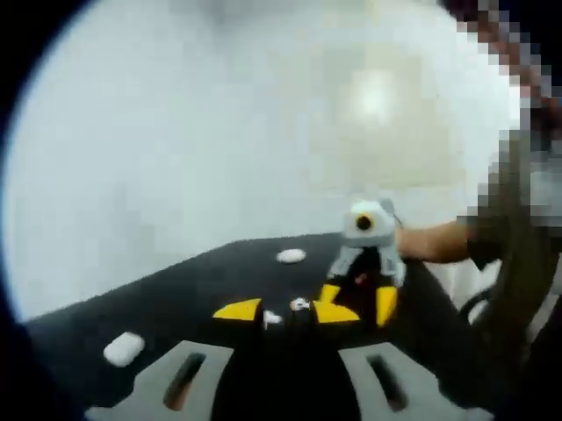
The spot at 421,142 lies at roughly 552 millimeters from the camera.
Of the spot at 295,212 and the spot at 181,207, the more distant from the viewpoint is the spot at 295,212.
From the spot at 349,136 to the spot at 278,329 it is 697 millimeters.
The z-distance from the camera to the spot at 278,329 is 192 millimeters.
Measured from the camera, the spot at 166,81 is 465 millimeters away.
Weighing the spot at 349,136 against the spot at 253,239 for camera distance, the nearer is the spot at 349,136.
The segment joining the spot at 421,142 and the spot at 166,81 has a length of 1034 millimeters.
